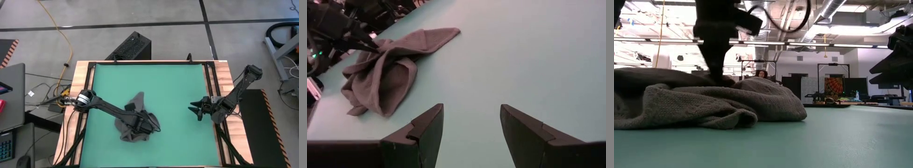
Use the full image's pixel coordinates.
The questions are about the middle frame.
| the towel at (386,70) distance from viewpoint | 36.0cm |
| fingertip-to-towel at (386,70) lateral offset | 17.9cm left |
